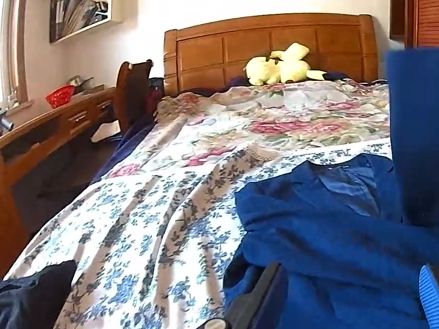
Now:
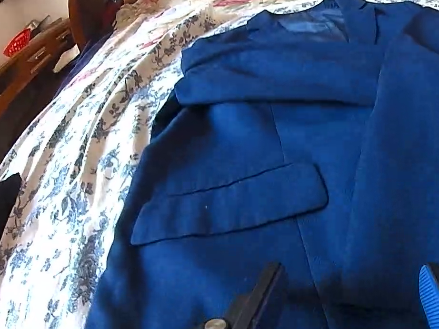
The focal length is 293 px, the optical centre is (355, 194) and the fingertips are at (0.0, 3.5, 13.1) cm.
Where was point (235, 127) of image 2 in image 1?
[300, 298]
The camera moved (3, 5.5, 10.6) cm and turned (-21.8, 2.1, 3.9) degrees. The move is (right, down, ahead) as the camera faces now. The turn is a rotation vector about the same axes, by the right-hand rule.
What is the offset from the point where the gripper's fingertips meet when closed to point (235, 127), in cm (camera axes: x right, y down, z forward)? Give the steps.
Match in image 1: (300, 298)
Lens distortion: too large to triangulate
Depth by eye: about 22.5 cm
Right of the camera: about -10.0 cm
Down from the camera: about -5.5 cm
From the fingertips = (right, down, depth) - fingertips = (-10.0, -5.5, 22.5) - (0.0, 3.5, 13.1) = (-10.0, -9.0, 9.4) cm
Is that point where the fingertips would close? no
